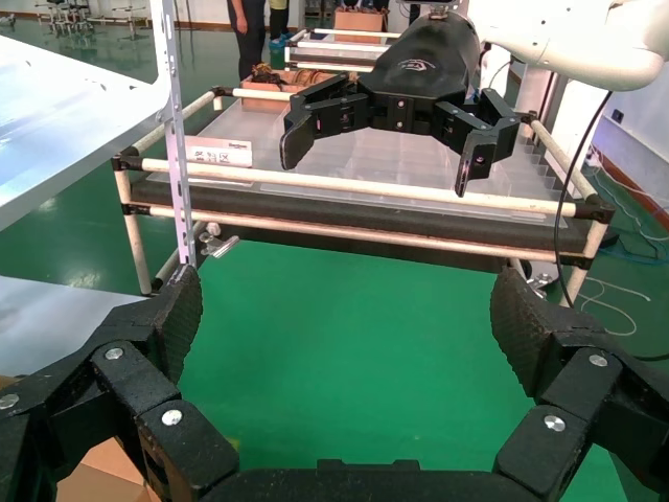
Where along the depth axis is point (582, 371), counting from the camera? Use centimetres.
10.2 centimetres
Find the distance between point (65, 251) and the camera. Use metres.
2.422 metres
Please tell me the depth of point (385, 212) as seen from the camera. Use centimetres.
115.4 centimetres
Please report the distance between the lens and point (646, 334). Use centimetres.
221.6 centimetres
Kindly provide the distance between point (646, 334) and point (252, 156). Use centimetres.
206.9 centimetres
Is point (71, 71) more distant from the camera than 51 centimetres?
Yes
